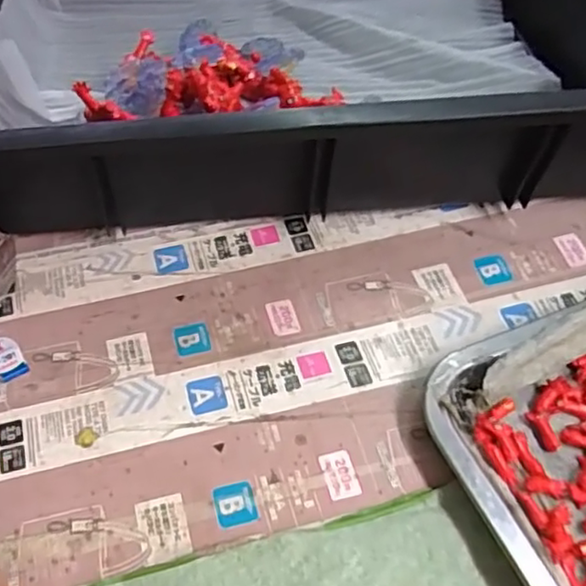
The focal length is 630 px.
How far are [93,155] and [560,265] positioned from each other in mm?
290

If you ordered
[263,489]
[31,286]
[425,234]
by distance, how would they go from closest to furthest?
[263,489] < [31,286] < [425,234]

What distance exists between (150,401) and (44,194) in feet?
0.45

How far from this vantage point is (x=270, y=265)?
1.306ft

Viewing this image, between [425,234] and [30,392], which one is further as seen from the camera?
[425,234]

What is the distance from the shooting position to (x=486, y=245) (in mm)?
419

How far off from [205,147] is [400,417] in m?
0.18

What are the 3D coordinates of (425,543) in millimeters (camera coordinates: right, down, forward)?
(61, 119, 316)

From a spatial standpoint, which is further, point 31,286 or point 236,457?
point 31,286

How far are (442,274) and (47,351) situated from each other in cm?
24.2

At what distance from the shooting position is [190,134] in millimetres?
323

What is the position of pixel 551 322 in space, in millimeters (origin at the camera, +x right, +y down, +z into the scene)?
(138, 16, 367)

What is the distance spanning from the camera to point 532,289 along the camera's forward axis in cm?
40.6

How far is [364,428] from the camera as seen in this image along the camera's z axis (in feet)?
1.13

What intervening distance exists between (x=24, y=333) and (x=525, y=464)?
27.9cm

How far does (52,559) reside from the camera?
290 millimetres

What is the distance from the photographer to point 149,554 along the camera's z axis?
29.7 centimetres

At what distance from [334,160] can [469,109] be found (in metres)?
0.07

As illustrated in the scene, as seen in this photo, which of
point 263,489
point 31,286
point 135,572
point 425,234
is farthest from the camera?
point 425,234

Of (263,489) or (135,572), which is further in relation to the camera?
(263,489)

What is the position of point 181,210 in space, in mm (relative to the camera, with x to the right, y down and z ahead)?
(-73, -53, 399)

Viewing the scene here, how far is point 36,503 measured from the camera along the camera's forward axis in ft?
1.00

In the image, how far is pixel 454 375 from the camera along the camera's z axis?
0.35 metres
